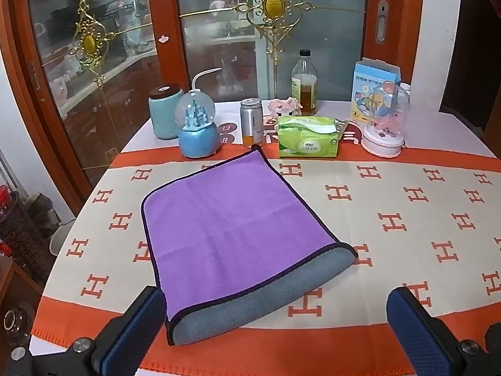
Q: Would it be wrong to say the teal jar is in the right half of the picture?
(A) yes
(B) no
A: A
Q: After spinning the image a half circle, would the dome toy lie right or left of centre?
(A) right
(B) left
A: B
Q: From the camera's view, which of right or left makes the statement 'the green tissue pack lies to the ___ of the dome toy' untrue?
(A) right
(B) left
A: A
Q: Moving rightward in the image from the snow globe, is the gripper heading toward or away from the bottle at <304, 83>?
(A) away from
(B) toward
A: B
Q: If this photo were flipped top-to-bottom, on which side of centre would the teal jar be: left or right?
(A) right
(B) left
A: B
